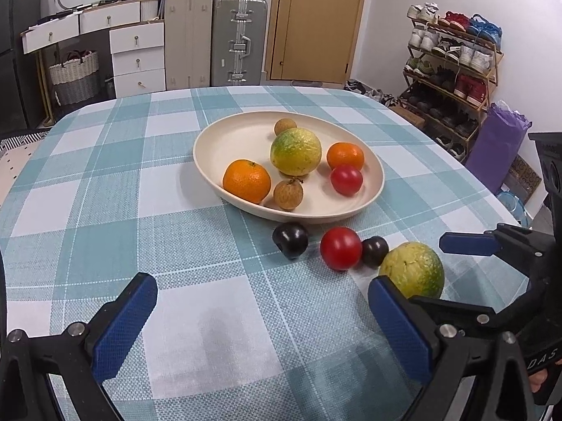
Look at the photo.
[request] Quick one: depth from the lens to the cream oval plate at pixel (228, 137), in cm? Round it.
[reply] It's about 36 cm away.
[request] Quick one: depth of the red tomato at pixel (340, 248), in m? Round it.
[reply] Somewhere near 0.21 m.
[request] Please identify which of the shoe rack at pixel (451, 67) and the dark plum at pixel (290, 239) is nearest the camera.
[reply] Going with the dark plum.
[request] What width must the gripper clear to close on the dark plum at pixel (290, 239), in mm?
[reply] About 31 mm, judging by the image.
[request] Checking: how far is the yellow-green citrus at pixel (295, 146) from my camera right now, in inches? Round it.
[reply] Estimated at 11 in.
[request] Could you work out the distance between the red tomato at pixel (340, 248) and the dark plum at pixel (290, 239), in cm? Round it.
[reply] That's roughly 5 cm.
